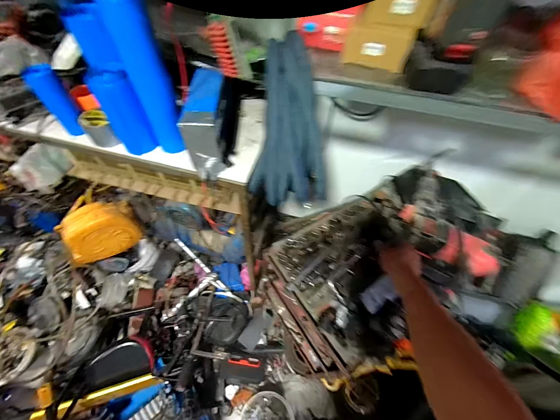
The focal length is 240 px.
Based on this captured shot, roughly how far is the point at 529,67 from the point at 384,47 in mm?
258

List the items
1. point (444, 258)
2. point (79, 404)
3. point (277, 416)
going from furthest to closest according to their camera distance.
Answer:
point (277, 416), point (79, 404), point (444, 258)

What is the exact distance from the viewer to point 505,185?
1271 mm

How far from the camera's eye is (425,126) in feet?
2.890

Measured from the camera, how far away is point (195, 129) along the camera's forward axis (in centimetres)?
49.5

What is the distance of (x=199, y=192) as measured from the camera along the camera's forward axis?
0.719m

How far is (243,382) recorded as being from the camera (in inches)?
43.34

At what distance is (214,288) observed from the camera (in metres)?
1.187

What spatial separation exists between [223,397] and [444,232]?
1075mm

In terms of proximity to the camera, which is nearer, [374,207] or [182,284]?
[374,207]

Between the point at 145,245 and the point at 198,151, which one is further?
the point at 145,245

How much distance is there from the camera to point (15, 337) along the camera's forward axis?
1064mm

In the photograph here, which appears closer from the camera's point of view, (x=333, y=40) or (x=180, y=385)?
(x=333, y=40)

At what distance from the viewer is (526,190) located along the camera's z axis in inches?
47.58

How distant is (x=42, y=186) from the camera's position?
75.7 centimetres

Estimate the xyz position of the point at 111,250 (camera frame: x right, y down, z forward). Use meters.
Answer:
(-0.692, 0.168, 0.997)

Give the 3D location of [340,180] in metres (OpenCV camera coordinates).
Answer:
(0.278, -0.134, 1.123)

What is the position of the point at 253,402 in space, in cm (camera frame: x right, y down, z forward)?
(-10.9, 80.5, 101.6)

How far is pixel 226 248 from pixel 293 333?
46.9 centimetres

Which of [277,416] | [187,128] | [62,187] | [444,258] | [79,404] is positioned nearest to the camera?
[187,128]

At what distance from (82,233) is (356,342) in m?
0.991

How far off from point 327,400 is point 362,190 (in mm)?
868

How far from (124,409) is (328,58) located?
1447 mm
